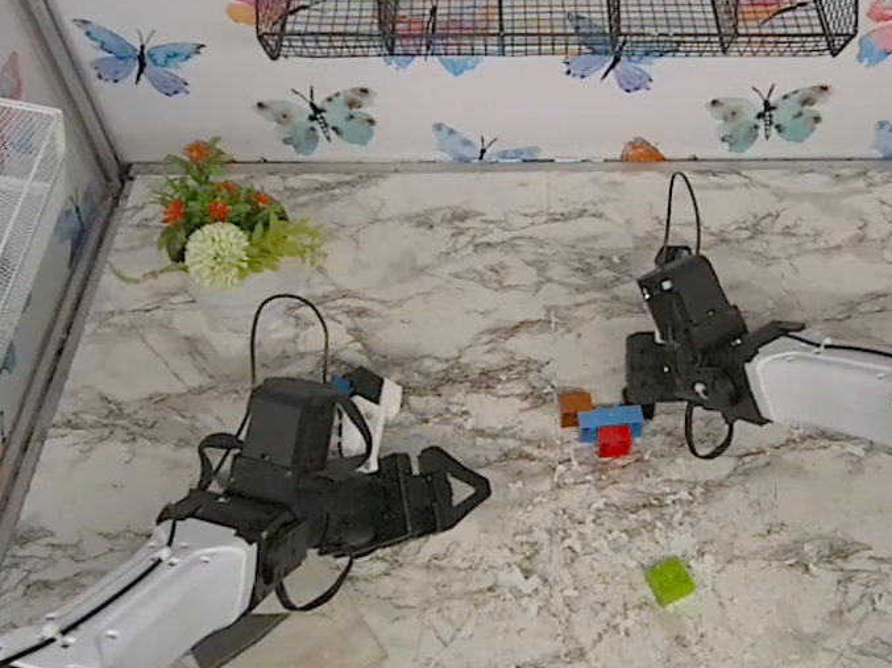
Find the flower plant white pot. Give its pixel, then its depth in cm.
(236, 245), 94.0 cm
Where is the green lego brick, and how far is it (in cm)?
(671, 581), 89.1 cm
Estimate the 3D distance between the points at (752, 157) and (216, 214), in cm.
66.4
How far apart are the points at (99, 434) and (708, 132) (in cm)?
77.6
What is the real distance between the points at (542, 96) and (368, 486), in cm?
58.3
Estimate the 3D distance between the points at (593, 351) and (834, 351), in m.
0.405
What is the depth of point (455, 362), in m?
1.057
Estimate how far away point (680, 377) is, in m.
0.853
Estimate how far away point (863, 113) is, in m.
1.209
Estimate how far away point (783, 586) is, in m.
0.904
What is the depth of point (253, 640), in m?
0.864
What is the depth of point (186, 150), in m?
0.974
